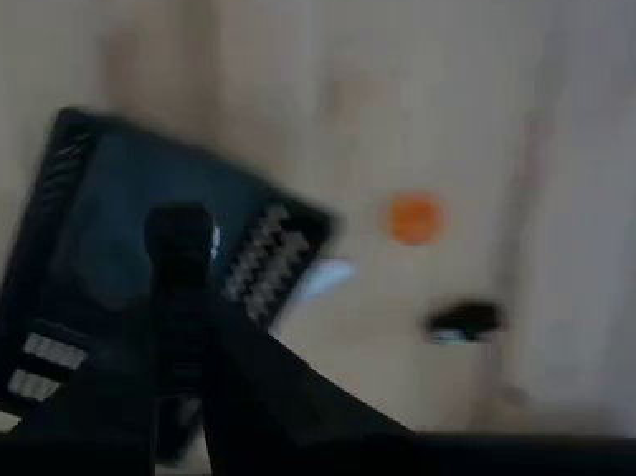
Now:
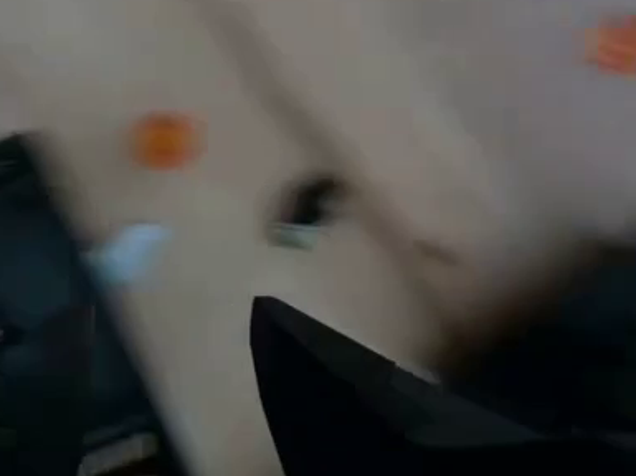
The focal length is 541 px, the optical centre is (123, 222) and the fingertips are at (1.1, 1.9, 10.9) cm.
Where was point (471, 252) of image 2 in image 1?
[537, 405]
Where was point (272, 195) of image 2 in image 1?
[446, 299]
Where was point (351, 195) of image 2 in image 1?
[496, 329]
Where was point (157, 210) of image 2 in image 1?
[363, 260]
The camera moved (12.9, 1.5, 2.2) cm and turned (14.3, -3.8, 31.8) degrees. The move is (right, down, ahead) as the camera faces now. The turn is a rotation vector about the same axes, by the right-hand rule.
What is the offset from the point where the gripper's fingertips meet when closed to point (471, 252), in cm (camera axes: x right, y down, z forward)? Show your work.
Match in image 1: (537, 405)
Lens distortion: small
Without the rotation = (537, 405) rotated by (-14.3, 3.8, -31.8) degrees = (704, 276)
Disparity in x = 704 - 471 = 233 px
Pixels from centre = 704 - 123 = 581 px
Depth = (focal length * move right - pixels from centre * move ahead) / disparity = (541 * 12.9 - 581 * 2.2) / 233 = (6978.9 - 1278.2) / 233 = 5700.7 / 233 = 24.5 cm
Right of the camera ≈ 16.0 cm
Down from the camera ≈ 1.3 cm
From the fingertips = (right, down, depth) - fingertips = (16.0, 1.3, 24.5) - (1.1, 1.9, 10.9) = (14.9, -0.6, 13.6) cm
Between the fingers? no
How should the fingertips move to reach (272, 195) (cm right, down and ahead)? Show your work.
Match in image 1: (446, 299)
Lens distortion: small
Without the rotation = (446, 299) rotated by (-14.3, 3.8, -31.8) degrees = (533, 232)
Disparity in x = 533 - 272 = 261 px
Pixels from centre = 533 - 123 = 410 px
Depth = (focal length * move right - pixels from centre * move ahead) / disparity = (541 * 12.9 - 410 * 2.2) / 261 = (6978.9 - 902) / 261 = 6076.9 / 261 = 23.3 cm
Right of the camera = (x - centre x) * depth / focal length = (272 - 123) * 23.3 / 541 = 6.4 cm
Down from the camera = (y - centre y) * depth / focal length = (195 - 222) * 23.3 / 541 = -1.2 cm
From the fingertips = (right, down, depth) - fingertips = (6.4, -1.2, 23.3) - (1.1, 1.9, 10.9) = (5.3, -3.1, 12.4) cm
Between the fingers? no
